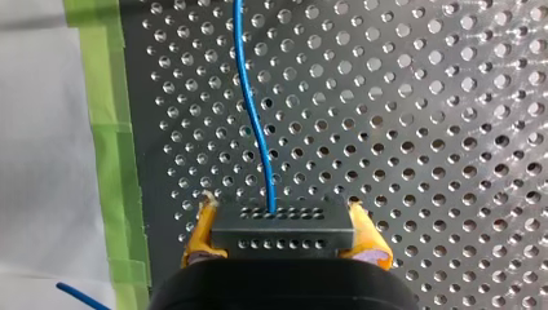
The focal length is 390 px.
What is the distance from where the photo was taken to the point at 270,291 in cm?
7.8

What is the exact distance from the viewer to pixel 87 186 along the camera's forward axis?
1.176 feet

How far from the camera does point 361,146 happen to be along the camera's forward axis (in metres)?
0.29

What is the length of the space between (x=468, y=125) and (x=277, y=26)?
15.1 centimetres

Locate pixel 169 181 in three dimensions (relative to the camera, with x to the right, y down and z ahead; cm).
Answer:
(-9.0, 1.3, 33.3)

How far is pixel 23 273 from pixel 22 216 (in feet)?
0.22

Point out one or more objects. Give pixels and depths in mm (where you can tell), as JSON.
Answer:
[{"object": "blue cable", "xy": [255, 122]}, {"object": "black connector", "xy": [282, 235], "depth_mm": 111}, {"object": "perforated table", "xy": [420, 129], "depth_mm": 278}]

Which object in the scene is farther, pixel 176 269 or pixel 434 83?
pixel 176 269

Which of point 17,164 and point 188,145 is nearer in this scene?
point 188,145

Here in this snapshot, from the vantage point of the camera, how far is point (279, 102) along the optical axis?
0.965ft

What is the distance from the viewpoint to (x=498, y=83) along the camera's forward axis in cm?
25.9

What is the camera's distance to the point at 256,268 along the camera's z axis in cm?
8.4

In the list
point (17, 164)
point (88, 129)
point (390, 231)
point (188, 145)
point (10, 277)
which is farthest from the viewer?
point (10, 277)

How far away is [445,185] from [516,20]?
0.379 feet

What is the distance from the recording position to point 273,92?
29.4cm

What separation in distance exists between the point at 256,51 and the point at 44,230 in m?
0.28

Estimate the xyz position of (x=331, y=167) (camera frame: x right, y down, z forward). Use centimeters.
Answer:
(4.3, 0.1, 29.6)

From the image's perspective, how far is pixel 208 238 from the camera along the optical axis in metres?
0.12
